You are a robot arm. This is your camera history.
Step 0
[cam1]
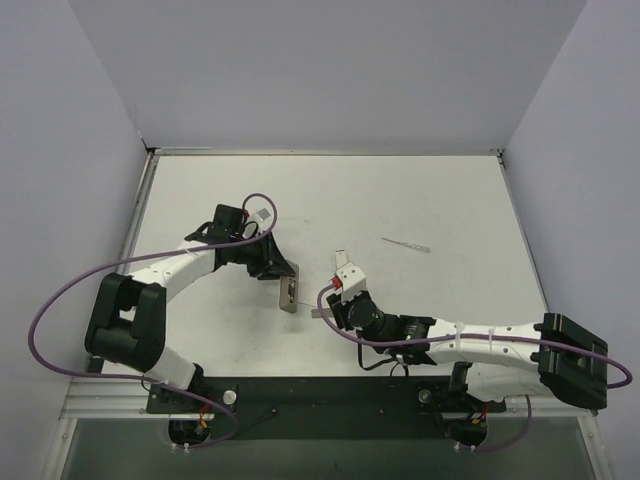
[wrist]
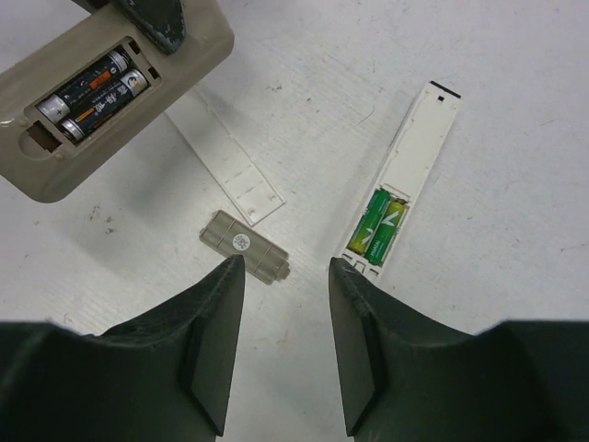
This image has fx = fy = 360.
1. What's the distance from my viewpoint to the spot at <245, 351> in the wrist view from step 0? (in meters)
0.220 m.
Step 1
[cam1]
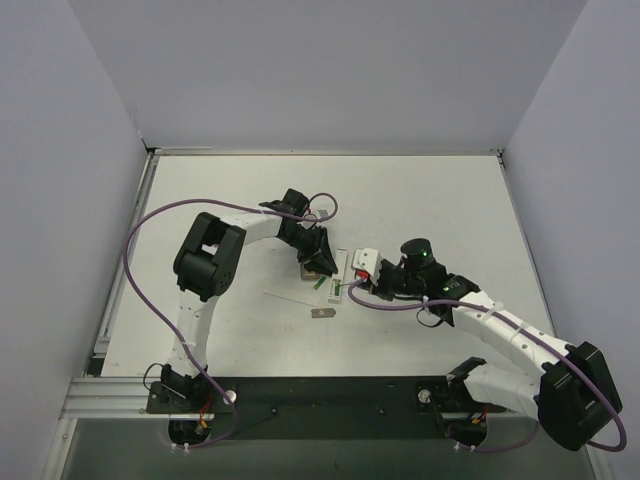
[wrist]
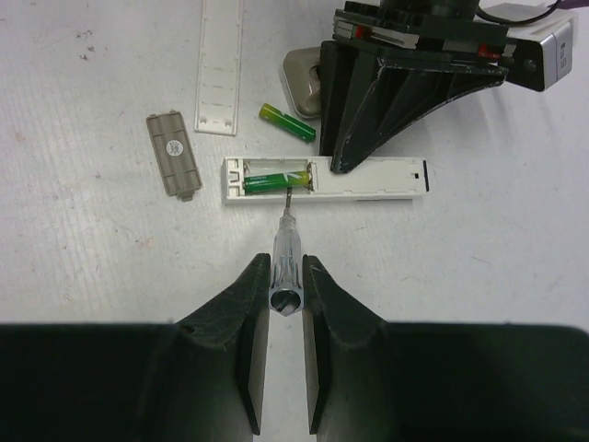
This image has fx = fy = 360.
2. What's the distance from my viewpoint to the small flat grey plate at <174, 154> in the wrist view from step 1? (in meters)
0.245 m.
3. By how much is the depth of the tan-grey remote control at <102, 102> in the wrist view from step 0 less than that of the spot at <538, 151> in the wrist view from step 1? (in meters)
0.177 m.
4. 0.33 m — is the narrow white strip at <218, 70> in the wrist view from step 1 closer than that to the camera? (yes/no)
Yes.
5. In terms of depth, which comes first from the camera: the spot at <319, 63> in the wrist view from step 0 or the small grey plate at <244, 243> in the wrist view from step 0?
The small grey plate at <244, 243> in the wrist view from step 0.
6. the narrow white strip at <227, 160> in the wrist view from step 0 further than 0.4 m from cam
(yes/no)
No.
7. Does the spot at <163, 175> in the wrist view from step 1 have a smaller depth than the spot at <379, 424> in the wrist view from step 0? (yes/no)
No.
